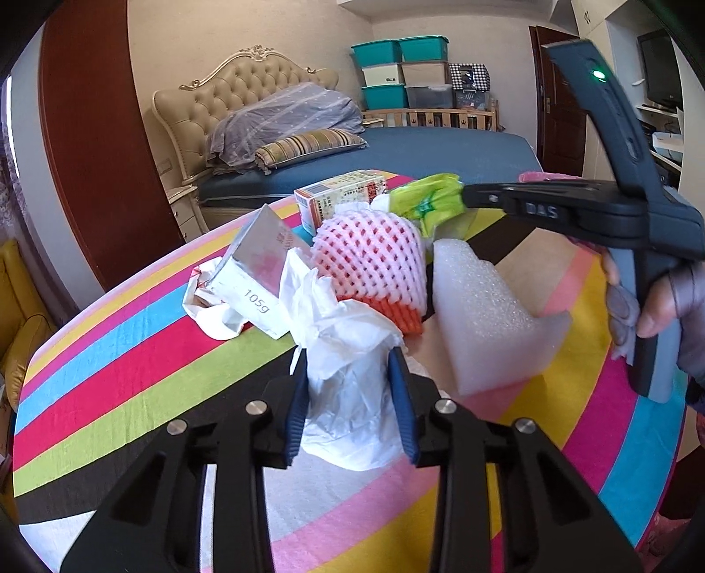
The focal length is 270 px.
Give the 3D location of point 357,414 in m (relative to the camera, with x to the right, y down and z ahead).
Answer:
(0.002, 0.047, 0.097)

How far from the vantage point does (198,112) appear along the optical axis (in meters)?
1.352

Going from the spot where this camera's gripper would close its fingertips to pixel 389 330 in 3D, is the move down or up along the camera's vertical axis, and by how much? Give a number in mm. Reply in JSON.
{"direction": "up", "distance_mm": 19}

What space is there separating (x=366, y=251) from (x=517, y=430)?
0.144 metres

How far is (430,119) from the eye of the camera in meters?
2.660

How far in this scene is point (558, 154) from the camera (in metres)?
2.459

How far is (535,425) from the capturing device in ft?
0.198

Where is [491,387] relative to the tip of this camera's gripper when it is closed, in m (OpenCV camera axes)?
(0.079, 0.020, 0.003)

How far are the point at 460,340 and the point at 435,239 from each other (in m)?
0.086

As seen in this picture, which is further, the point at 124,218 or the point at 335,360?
the point at 124,218

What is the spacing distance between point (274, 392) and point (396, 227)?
137 mm

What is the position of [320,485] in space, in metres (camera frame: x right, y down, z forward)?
(-0.017, 0.099, 0.113)

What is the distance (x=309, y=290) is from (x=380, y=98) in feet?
11.831

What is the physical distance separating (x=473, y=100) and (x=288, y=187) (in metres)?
2.602

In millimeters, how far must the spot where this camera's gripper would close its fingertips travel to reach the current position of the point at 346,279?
64

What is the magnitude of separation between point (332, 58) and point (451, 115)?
154.1 cm

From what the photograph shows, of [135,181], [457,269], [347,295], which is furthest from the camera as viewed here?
[135,181]

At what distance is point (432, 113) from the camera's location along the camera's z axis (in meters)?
2.595

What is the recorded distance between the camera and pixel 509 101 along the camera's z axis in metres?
2.579

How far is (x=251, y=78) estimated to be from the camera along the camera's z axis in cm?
156.6

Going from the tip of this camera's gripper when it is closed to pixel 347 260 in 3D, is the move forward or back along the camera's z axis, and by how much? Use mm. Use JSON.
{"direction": "forward", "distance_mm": 58}

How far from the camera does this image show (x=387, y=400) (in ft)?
0.331

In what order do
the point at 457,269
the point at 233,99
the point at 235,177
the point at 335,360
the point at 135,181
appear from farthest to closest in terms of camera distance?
1. the point at 233,99
2. the point at 235,177
3. the point at 135,181
4. the point at 457,269
5. the point at 335,360

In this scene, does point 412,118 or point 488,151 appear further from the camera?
point 412,118

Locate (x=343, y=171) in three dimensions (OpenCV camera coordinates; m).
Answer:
(-0.034, -0.463, 0.991)

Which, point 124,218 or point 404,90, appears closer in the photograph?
point 124,218

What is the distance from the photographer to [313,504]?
0.104m
